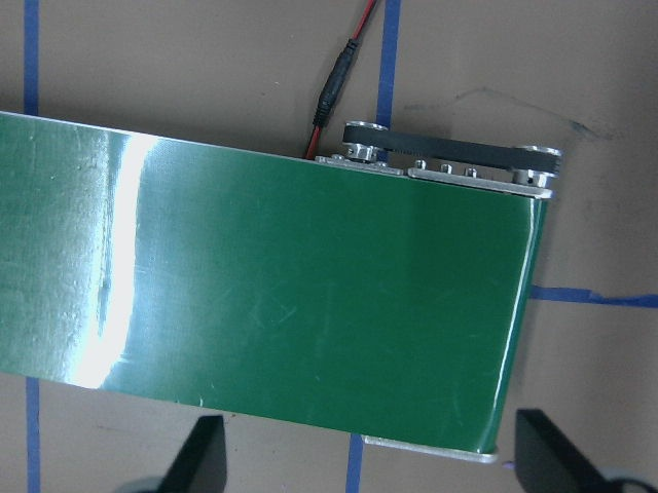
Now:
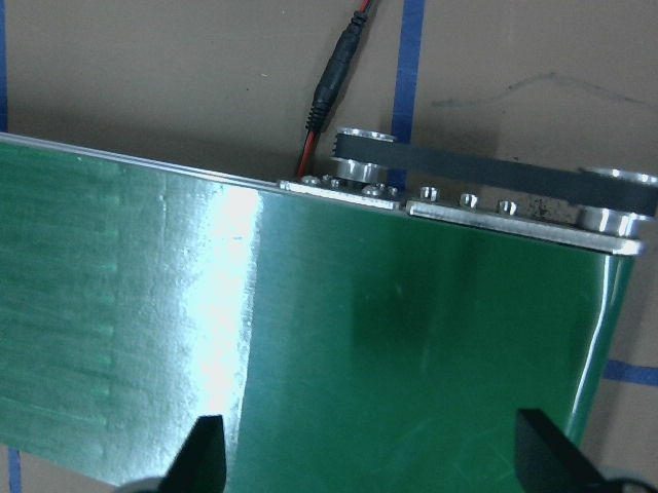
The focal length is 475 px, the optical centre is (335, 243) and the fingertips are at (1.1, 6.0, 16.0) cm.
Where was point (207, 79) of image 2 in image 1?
[228, 85]
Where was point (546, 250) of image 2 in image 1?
[497, 197]
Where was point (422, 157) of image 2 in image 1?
[409, 141]
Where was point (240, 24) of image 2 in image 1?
[256, 43]
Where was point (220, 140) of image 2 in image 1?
[240, 131]
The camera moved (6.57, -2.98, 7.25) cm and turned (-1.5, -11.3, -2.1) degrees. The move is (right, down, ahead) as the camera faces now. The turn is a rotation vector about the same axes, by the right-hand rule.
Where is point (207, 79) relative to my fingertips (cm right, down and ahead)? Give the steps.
In image 1: (228, 85)
Lens distortion: small
Corrected for the turn = (228, 85) rotated by (1.5, 11.3, 2.1) degrees = (329, 73)
Disparity in x = 329 - 207 = 122 px
Pixels from centre = 329 - 335 = -6 px
Depth = (focal length * move right - pixels from centre * move ahead) / disparity = (475 * 6.57 - (-6) * 7.25) / 122 = (3120.75 - (-43.5)) / 122 = 3164.25 / 122 = 25.9 cm
Right of the camera = (x - centre x) * depth / focal length = (207 - 335) * 25.9 / 475 = -7.0 cm
Down from the camera = (y - centre y) * depth / focal length = (79 - 243) * 25.9 / 475 = -8.9 cm
Offset = (right, down, depth) - fingertips = (-7.0, -8.9, 25.9) - (1.1, 6.0, 16.0) = (-8.1, -14.9, 9.9) cm
Between the fingers? no
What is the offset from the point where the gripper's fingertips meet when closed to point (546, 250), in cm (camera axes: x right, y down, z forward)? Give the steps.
In image 1: (497, 197)
Lens distortion: small
Corrected for the turn = (497, 197) rotated by (1.5, 11.3, 2.1) degrees = (613, 188)
Disparity in x = 613 - 546 = 67 px
Pixels from centre = 613 - 335 = 278 px
Depth = (focal length * move right - pixels from centre * move ahead) / disparity = (475 * 6.57 - 278 * 7.25) / 67 = (3120.75 - 2015.5) / 67 = 1105.25 / 67 = 16.5 cm
Right of the camera = (x - centre x) * depth / focal length = (546 - 335) * 16.5 / 475 = 7.3 cm
Down from the camera = (y - centre y) * depth / focal length = (250 - 243) * 16.5 / 475 = 0.2 cm
Offset = (right, down, depth) - fingertips = (7.3, 0.2, 16.5) - (1.1, 6.0, 16.0) = (6.2, -5.8, 0.5) cm
Between the fingers? no
